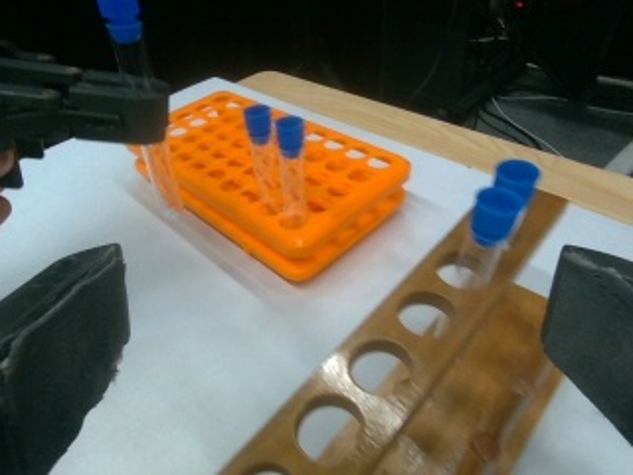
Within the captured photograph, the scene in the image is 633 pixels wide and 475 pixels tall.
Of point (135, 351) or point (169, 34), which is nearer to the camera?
point (135, 351)

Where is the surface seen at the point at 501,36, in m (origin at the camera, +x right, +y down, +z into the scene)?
(0.711, -0.777, 1.698)

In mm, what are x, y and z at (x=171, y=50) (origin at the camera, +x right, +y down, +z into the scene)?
(-414, -531, 1190)

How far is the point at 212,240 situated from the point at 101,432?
160mm

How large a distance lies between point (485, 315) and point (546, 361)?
35mm

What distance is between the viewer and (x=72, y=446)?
22.5cm

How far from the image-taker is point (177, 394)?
245 mm

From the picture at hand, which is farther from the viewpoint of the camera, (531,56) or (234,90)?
(531,56)

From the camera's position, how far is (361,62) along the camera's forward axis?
161.9 centimetres

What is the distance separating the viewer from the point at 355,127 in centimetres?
46.5

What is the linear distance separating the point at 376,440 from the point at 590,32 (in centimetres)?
170.9

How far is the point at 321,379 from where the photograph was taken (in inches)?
6.03

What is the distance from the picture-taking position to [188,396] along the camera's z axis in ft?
0.80

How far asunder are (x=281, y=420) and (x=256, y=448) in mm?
12

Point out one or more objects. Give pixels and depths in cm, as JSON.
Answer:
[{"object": "wooden rack", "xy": [424, 377], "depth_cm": 15.2}]

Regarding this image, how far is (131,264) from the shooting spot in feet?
1.08

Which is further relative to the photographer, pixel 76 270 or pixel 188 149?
pixel 188 149

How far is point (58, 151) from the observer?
482 mm
